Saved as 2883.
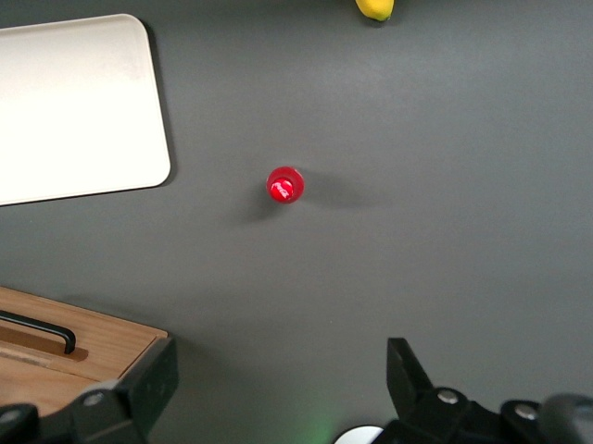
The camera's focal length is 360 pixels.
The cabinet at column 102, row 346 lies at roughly 55.6cm from the camera.
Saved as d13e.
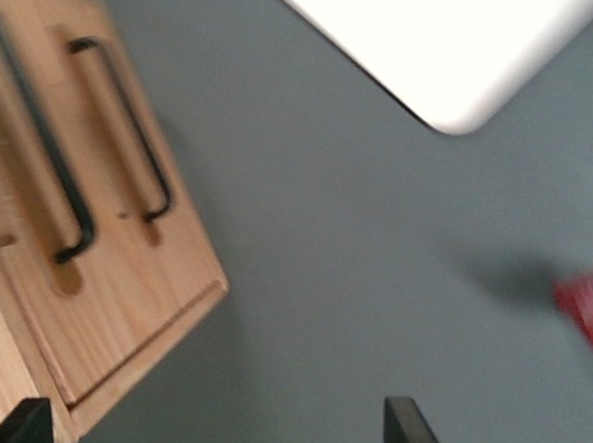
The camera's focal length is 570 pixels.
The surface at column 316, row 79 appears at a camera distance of 56.5cm.
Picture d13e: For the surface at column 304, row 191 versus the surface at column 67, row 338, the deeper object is the surface at column 304, row 191.
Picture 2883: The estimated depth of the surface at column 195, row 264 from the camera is 62.5cm.
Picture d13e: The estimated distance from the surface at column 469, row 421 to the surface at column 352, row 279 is 19.0cm.
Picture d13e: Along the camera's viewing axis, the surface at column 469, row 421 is 59.7cm out.
